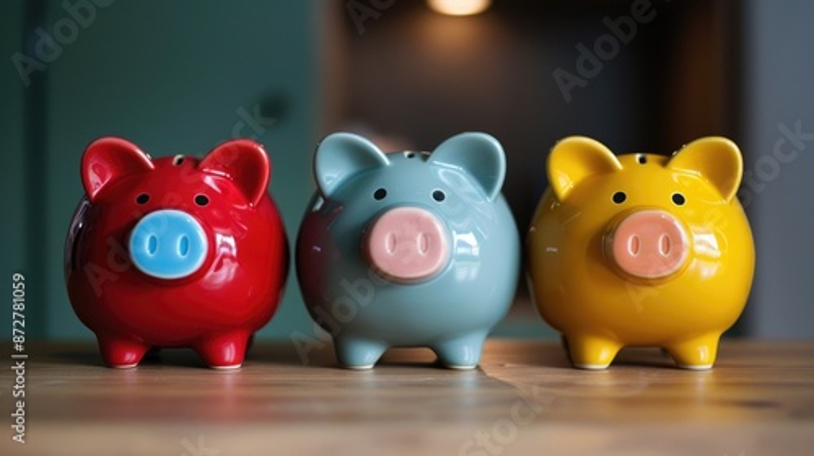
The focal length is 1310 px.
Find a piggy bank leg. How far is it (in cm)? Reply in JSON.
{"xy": [695, 352], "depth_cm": 68.6}
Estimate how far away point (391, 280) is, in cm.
65.5
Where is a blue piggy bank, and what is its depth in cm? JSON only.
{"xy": [407, 248], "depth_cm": 64.3}
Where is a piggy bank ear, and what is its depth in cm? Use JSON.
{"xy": [712, 163], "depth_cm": 68.7}
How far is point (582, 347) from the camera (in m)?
0.69
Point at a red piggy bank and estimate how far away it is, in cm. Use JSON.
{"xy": [175, 251], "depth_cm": 64.0}
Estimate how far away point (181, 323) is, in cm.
66.7
